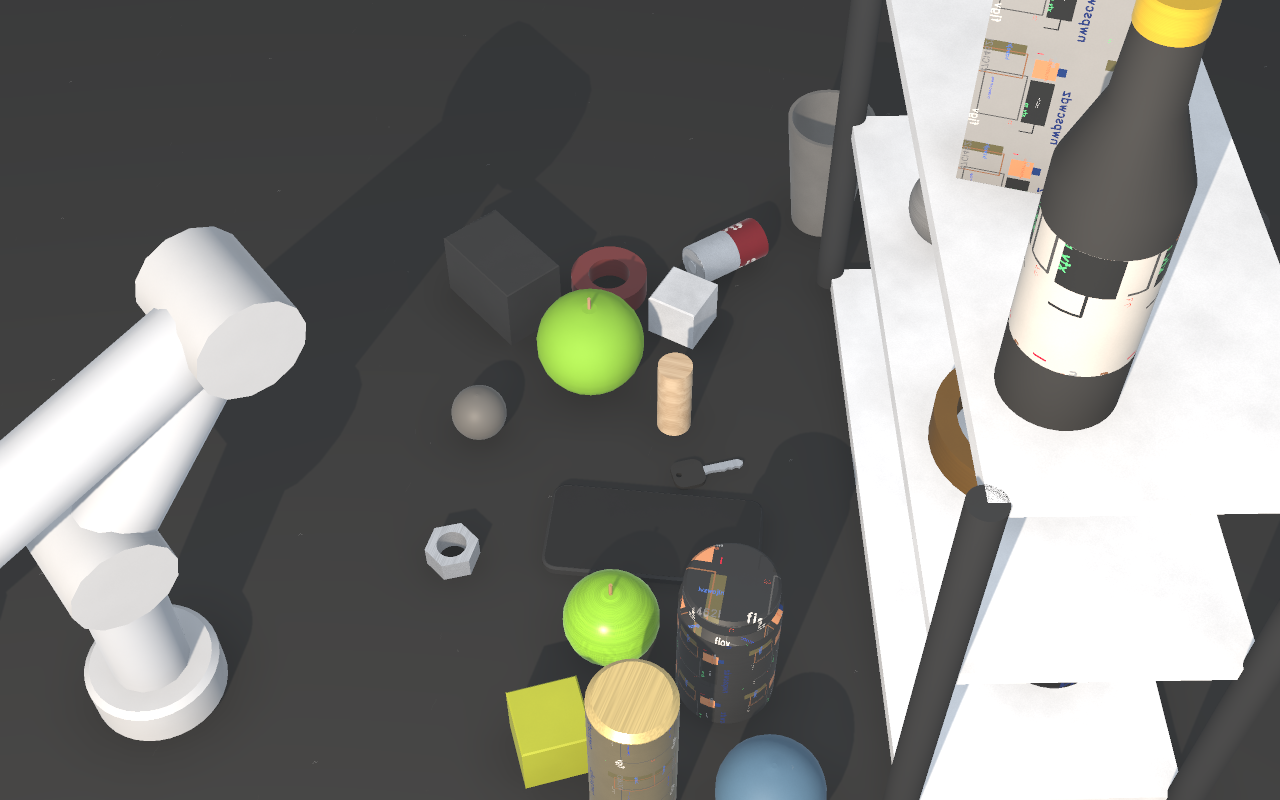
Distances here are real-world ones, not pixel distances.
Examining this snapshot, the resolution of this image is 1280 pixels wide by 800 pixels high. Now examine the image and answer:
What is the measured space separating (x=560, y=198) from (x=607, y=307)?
20.5cm

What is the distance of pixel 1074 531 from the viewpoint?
903 millimetres

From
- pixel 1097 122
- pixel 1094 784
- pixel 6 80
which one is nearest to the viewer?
pixel 1097 122

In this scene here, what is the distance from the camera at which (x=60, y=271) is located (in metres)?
1.264

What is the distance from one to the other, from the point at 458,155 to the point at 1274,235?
2.224 ft

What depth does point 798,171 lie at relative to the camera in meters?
1.241

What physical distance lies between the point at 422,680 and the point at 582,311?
0.286 meters

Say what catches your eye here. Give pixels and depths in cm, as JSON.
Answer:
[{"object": "cylinder", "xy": [674, 394], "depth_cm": 112.3}, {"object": "can", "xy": [632, 732], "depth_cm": 86.2}]

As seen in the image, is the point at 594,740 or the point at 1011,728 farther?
the point at 1011,728

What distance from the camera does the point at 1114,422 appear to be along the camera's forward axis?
2.471 feet

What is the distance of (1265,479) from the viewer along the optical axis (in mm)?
732

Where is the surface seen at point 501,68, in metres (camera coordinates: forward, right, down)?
(1.423, -0.124, -0.298)

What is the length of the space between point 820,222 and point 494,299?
10.85 inches

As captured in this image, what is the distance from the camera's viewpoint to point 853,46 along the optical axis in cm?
107.0

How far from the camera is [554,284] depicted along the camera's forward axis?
3.944ft

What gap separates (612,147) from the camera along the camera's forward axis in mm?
1357

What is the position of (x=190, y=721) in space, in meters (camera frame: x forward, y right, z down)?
(1.000, -0.283, 0.203)

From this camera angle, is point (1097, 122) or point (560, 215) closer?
point (1097, 122)
